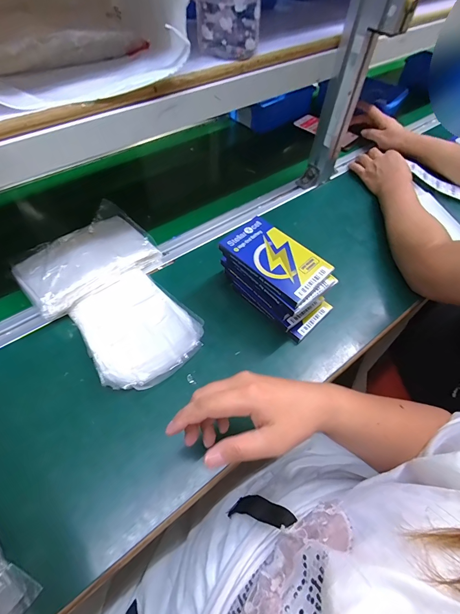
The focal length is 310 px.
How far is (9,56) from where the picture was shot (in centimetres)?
32.7

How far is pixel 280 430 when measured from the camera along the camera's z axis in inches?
9.95

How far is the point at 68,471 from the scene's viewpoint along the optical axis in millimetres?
331

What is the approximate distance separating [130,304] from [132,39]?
336 mm

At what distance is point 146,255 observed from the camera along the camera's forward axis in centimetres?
48.1

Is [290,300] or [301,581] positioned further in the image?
[290,300]

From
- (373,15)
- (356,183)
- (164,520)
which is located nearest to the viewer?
(164,520)

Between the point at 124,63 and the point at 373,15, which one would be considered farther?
the point at 373,15

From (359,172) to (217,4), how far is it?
41.7 cm

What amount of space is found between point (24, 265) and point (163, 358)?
246 millimetres

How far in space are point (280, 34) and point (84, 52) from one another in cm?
37.7

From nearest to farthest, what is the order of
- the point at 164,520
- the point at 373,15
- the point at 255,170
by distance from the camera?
the point at 164,520, the point at 373,15, the point at 255,170

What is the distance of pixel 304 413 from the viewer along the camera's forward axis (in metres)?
0.268

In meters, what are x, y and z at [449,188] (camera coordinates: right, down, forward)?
(0.448, -0.241, 0.624)

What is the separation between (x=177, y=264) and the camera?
0.504 m

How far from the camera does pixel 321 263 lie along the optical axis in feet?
1.279

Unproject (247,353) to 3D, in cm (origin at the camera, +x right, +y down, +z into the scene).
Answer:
(2.4, 6.3, 41.3)

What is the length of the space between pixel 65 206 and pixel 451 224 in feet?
3.038

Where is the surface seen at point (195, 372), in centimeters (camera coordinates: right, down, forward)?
(-4.5, 8.4, 39.5)

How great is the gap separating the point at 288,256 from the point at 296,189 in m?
0.282

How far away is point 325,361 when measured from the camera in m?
0.411

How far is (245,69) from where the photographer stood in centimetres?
40.6

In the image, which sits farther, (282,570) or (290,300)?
(290,300)
